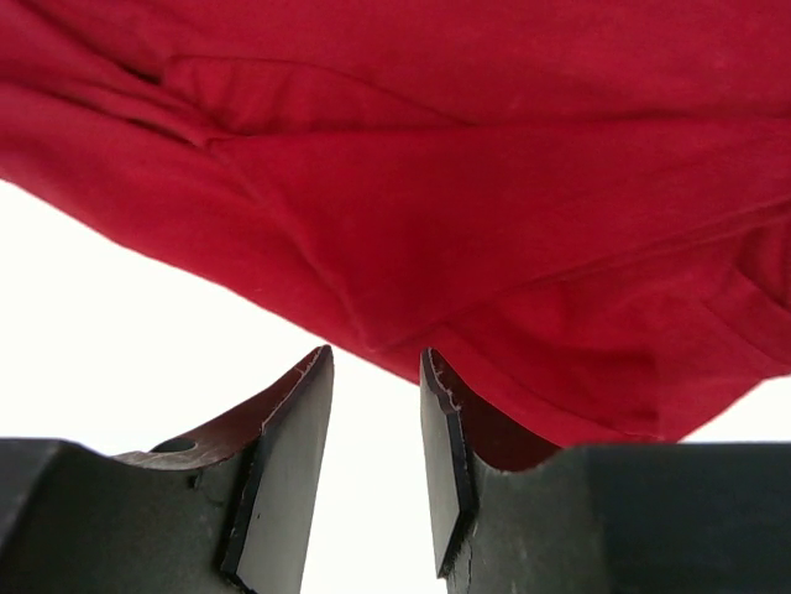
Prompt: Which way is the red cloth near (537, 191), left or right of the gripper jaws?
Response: right

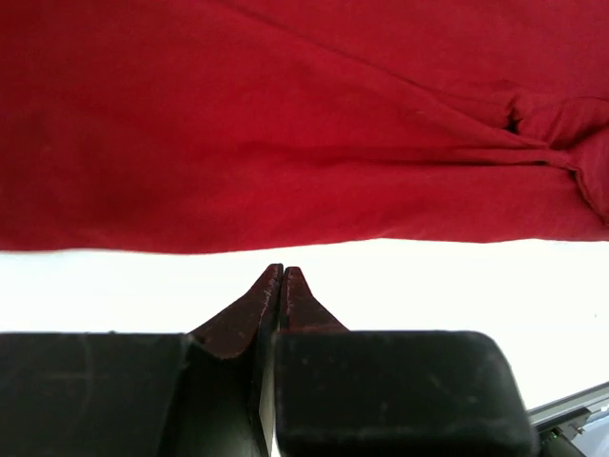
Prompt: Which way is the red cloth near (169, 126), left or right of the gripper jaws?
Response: left

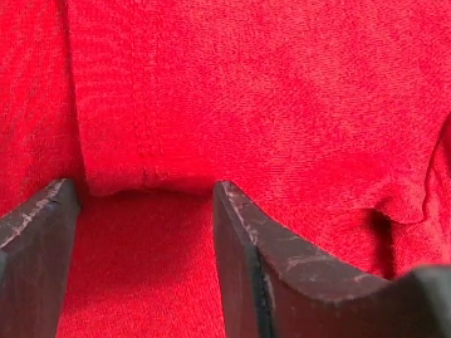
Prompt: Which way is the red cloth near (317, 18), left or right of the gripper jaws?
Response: right

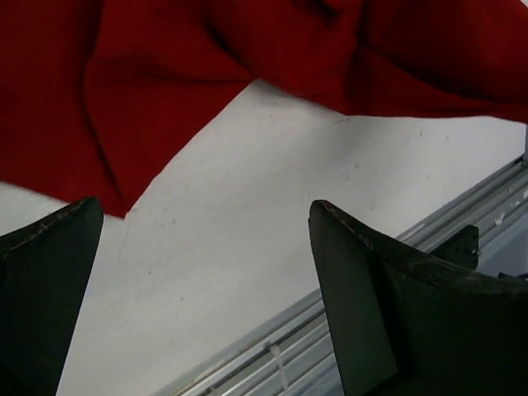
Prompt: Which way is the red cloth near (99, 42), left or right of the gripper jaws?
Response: left

